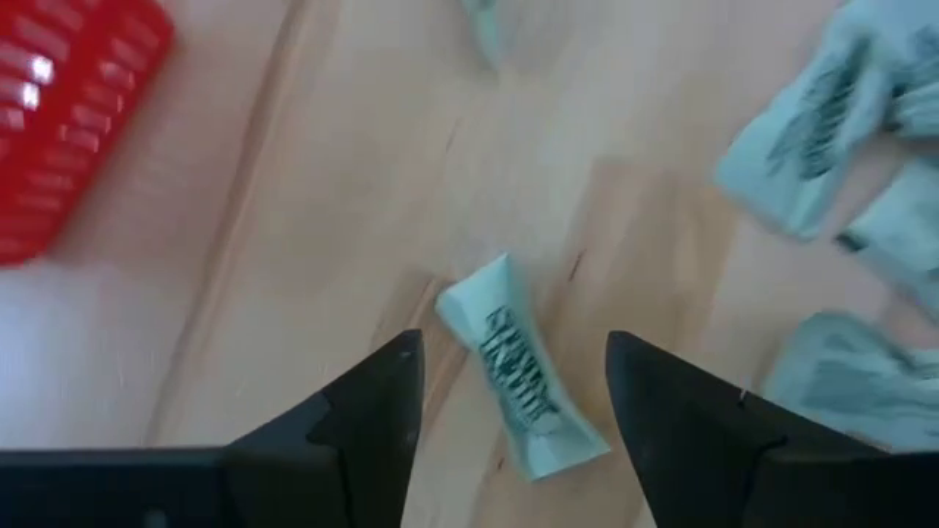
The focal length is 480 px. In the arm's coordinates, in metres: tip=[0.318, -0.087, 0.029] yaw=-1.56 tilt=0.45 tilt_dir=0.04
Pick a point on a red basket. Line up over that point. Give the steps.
Red basket: at (82, 46)
Where the gripper would land: (512, 345)
Offset right in the image ~ -0.109 m
Offset up in the image ~ 0.077 m
Image right, in the arm's axes = (cos(yaw), sin(yaw)) = (cos(-1.56), sin(-1.56)) = (0.011, -1.000)
Image up, in the arm's axes = (-sin(yaw), cos(yaw)) = (1.000, 0.011)
Move = offset right * image right + offset up * image up = -0.109 * (0.011, -1.000) + 0.077 * (1.000, 0.011) = (0.076, 0.110) m
Target = tip + move = (0.318, -0.087) + (0.076, 0.110) = (0.394, 0.023) m
Distance to move = sqrt(0.076**2 + 0.110**2) = 0.134 m
Lined up to begin with (within 0.02 m)? 0.134 >= 0.02, so no
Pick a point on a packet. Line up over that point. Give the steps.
Packet: at (555, 440)
Where the gripper would land: (512, 345)
Offset right in the image ~ 0.012 m
Offset up in the image ~ -0.026 m
Image right, in the arm's axes = (cos(yaw), sin(yaw)) = (cos(-1.56), sin(-1.56)) = (0.011, -1.000)
Image up, in the arm's axes = (-sin(yaw), cos(yaw)) = (1.000, 0.011)
Move = offset right * image right + offset up * image up = 0.012 * (0.011, -1.000) + (-0.026) * (1.000, 0.011) = (-0.026, -0.012) m
Target = tip + move = (0.318, -0.087) + (-0.026, -0.012) = (0.292, -0.099) m
Distance to move = sqrt((-0.026)**2 + (-0.012)**2) = 0.029 m
Lined up to begin with (within 0.02 m)? 0.029 >= 0.02, so no
